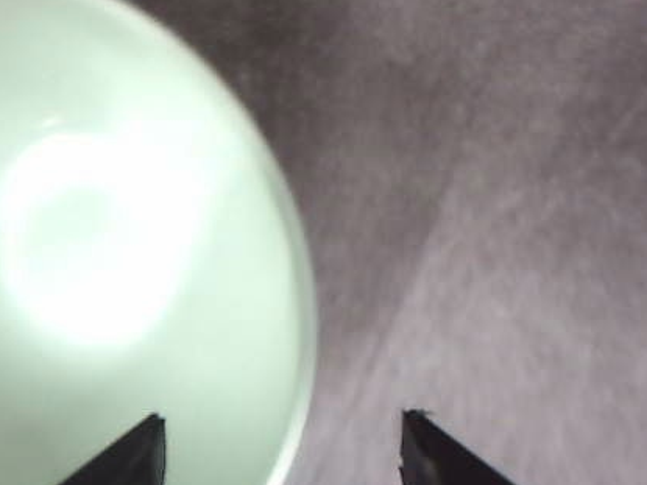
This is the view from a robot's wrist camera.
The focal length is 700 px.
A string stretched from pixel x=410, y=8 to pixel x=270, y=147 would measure 4.7 cm.
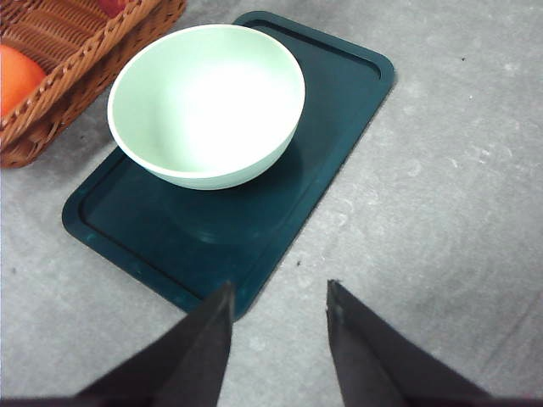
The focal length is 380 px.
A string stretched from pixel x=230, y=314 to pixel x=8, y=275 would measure 24.9 cm.
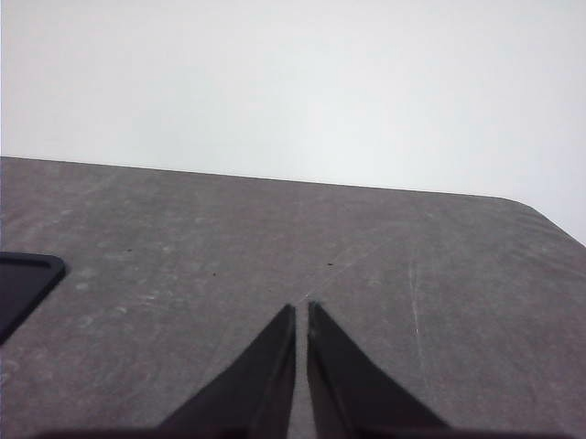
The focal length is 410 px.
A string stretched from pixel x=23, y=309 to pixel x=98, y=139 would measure 43.3 cm.
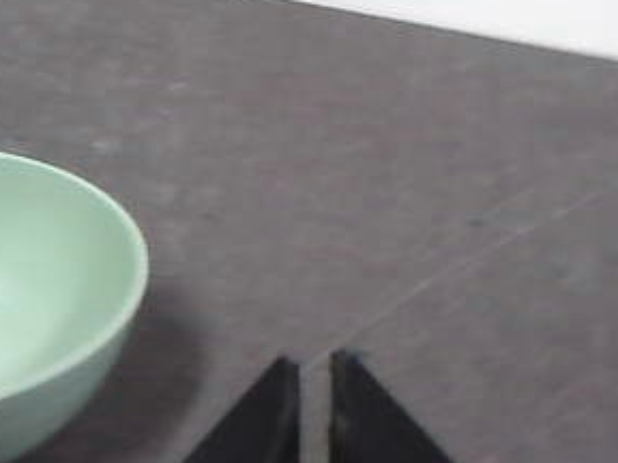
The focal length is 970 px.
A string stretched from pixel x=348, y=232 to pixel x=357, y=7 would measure 32.3 cm.
